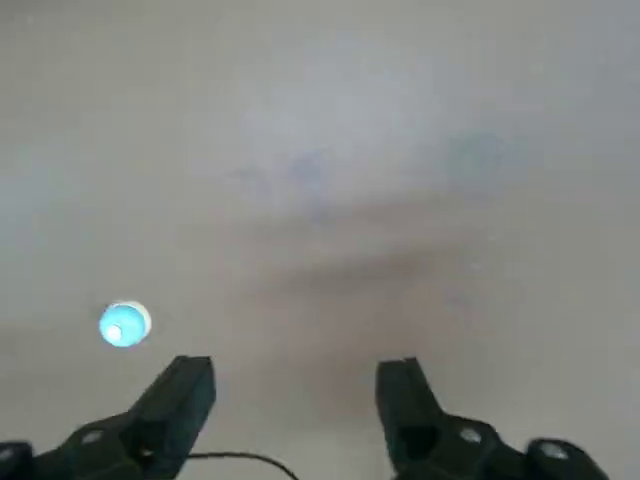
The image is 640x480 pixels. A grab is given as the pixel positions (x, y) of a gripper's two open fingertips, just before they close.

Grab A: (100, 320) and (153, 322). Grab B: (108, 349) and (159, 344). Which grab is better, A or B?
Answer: A

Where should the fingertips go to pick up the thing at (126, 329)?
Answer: [[108, 300], [146, 344]]

